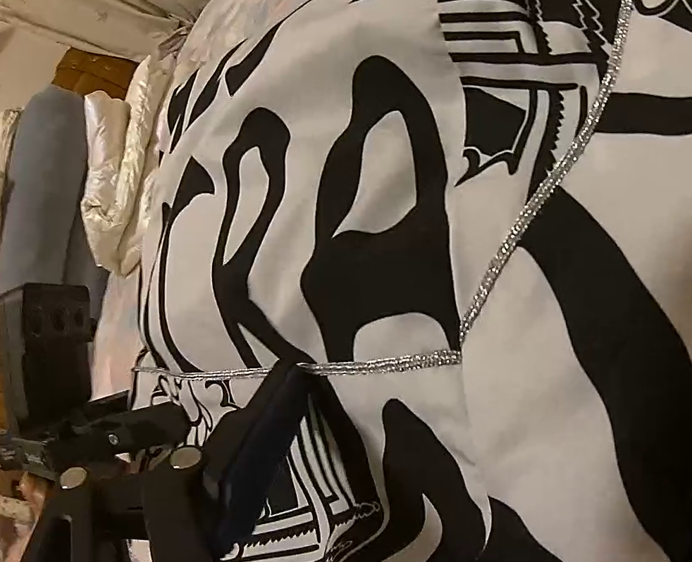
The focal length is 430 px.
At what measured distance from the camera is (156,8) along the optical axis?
146.2 centimetres

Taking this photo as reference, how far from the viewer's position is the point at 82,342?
224 mm

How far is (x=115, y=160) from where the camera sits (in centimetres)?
63.8

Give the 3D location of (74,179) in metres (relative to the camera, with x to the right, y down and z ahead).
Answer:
(-0.863, -0.287, 1.143)

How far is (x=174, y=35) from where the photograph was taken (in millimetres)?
1561

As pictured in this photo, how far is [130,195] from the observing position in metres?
0.611

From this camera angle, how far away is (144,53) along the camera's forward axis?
172.5cm

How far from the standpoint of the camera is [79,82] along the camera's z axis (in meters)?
1.621

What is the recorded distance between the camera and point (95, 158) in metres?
0.636

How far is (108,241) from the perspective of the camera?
0.637m

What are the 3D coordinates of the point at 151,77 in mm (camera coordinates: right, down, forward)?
(-343, -326, 626)

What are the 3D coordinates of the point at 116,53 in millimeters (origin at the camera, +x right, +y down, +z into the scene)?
(-1203, -1066, 1740)
